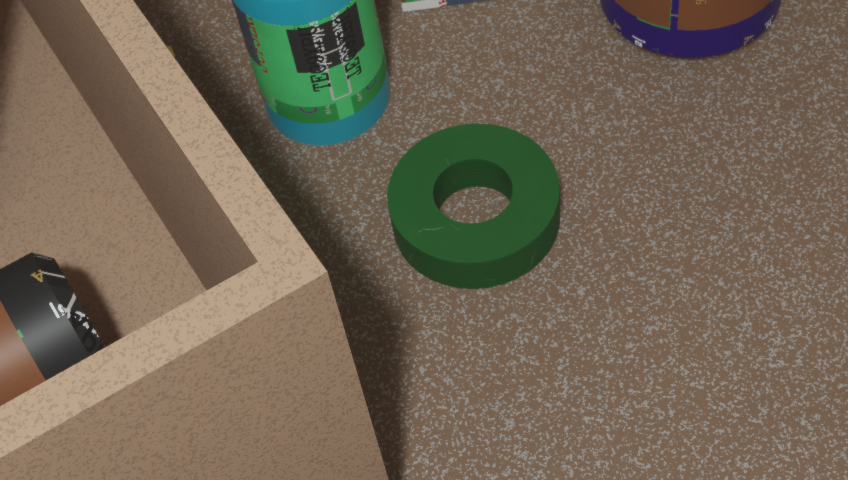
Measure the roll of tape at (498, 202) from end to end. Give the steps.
Physical span ≈ 6.7 cm
Endpoints: (390, 215), (559, 196)
Span in pixels = √((559 - 390)² + (215 - 196)²) = 170 px
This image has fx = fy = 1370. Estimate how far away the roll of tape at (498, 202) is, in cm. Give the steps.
Distance from the camera = focal length × physical span / span in pixels = 1370 × 6.7 / 170 = 54.0 cm
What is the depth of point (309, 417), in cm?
39.7
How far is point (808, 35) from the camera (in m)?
0.600
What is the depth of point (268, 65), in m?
0.558
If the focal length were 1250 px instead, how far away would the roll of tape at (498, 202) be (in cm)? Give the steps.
Distance from the camera = focal length × physical span / span in pixels = 1250 × 6.7 / 170 = 49.3 cm
